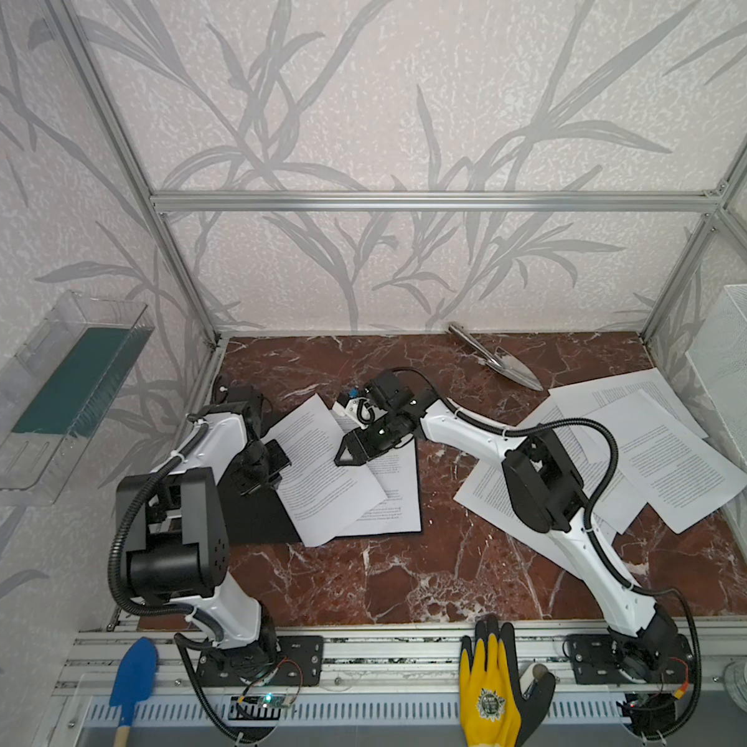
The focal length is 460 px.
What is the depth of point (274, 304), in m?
1.202
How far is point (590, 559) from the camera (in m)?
0.635
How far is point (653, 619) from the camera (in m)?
0.662
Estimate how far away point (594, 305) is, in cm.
122.3
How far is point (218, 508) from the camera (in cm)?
50.1
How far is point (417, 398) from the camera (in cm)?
79.0
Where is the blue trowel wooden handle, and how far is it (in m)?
(134, 680), 0.741 m
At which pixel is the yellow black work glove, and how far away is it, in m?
(490, 681), 0.719 m
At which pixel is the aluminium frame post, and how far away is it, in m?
(210, 333), 1.233 m
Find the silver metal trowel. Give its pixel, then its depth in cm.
(500, 360), 117.2 cm
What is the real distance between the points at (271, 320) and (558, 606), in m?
0.956
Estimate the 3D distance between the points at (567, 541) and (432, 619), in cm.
31.5
